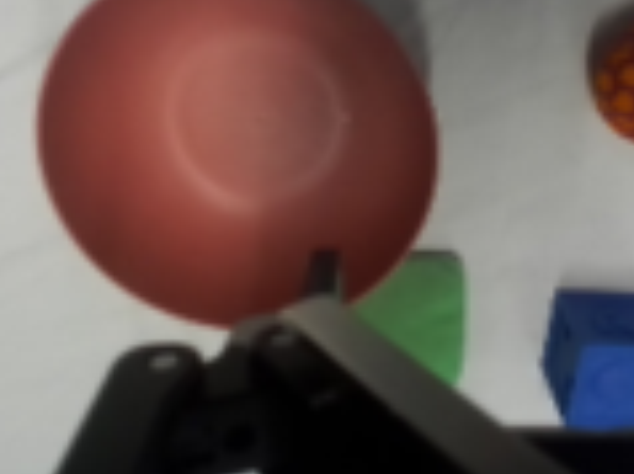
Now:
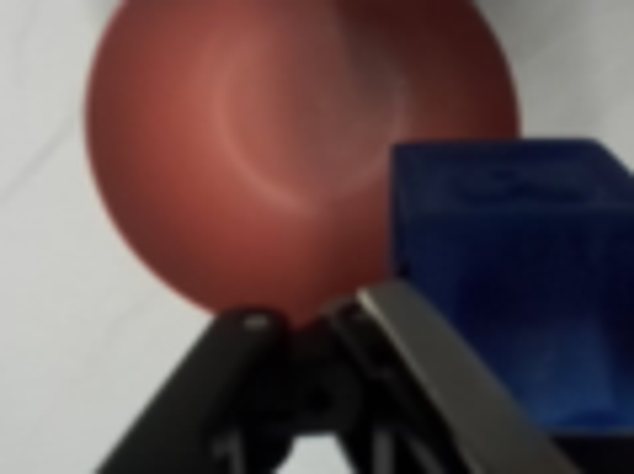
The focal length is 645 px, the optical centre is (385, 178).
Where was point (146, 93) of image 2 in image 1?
[103, 73]
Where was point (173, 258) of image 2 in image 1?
[87, 229]
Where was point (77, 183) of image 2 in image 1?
[12, 129]
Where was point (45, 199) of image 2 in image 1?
out of view
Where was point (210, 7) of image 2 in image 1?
[186, 13]
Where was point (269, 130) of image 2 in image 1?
[210, 132]
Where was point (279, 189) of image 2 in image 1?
[205, 186]
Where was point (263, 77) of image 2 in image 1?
[219, 83]
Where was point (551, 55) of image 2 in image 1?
[480, 138]
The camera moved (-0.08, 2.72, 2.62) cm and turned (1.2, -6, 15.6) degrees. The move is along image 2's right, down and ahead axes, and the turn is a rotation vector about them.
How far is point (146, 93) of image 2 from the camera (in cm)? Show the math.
Same point in image 1: (103, 73)
Lens distortion: small
Corrected for the turn = (103, 73) rotated by (-1.2, 6, -15.6) degrees = (165, 158)
Disparity in y = 158 - 93 = 65 px
Pixels from centre = 158 - 178 = -20 px
Depth = (focal length * move down - pixels from centre * move ahead) / disparity = (645 * 2.72 - (-20) * 2.62) / 65 = (1754.4 - (-52.4)) / 65 = 1806.8 / 65 = 27.8 cm
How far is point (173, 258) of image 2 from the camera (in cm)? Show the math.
Same point in image 1: (87, 229)
Lens distortion: small
Corrected for the turn = (87, 229) rotated by (-1.2, 6, -15.6) degrees = (189, 307)
Disparity in y = 307 - 258 = 49 px
Pixels from centre = 307 - 178 = 129 px
Depth = (focal length * move down - pixels from centre * move ahead) / disparity = (645 * 2.72 - 129 * 2.62) / 49 = (1754.4 - 337.98) / 49 = 1416.42 / 49 = 28.9 cm
